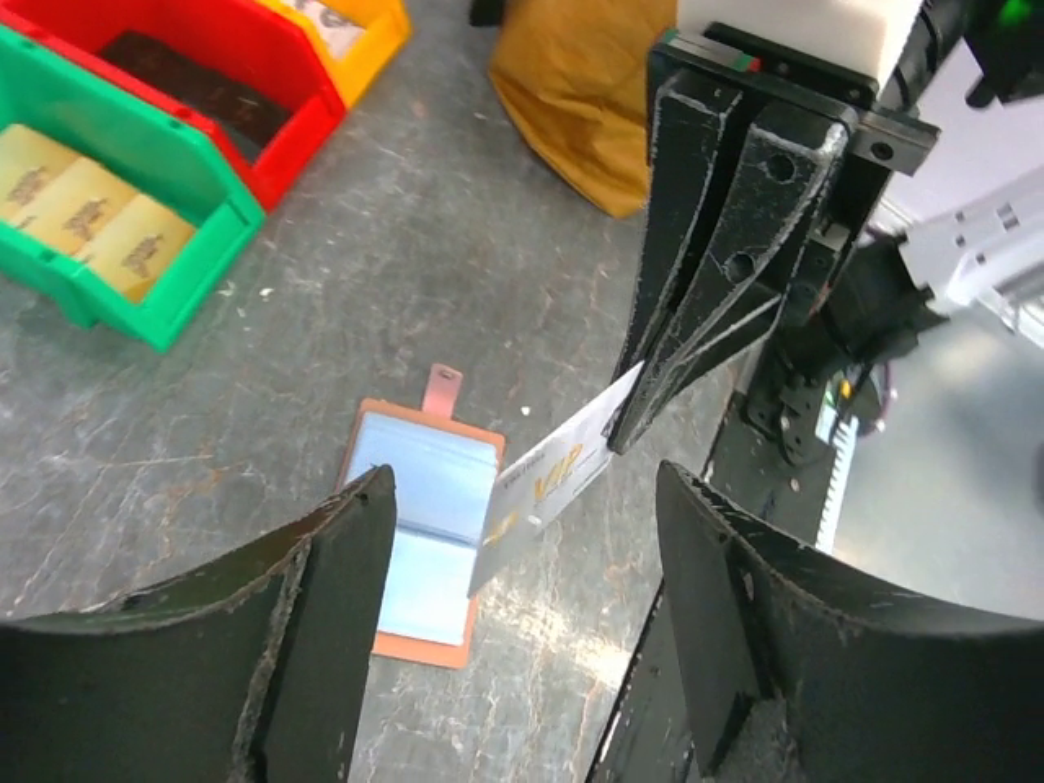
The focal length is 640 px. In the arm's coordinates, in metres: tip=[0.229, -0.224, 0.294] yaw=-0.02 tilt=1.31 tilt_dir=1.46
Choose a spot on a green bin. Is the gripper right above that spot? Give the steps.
Green bin: at (49, 93)
Where the gripper would land: (485, 513)
Error right in the image ≈ -0.236 m
Error up in the image ≈ 0.287 m
Image right, in the arm's axes = (cos(yaw), sin(yaw)) = (cos(-0.02), sin(-0.02)) = (1.000, -0.020)
Image up, in the arm's axes = (-sin(yaw), cos(yaw)) = (0.020, 1.000)
Move = error right × image right + error up × image up = -0.236 × (1.000, -0.020) + 0.287 × (0.020, 1.000) = (-0.230, 0.292) m
New position = tip + move = (0.229, -0.224) + (-0.230, 0.292) = (-0.001, 0.068) m
Length of the move = √((-0.230)² + 0.292²) = 0.372 m
Lined up (within 0.02 m)? 0.372 ≥ 0.02, so no
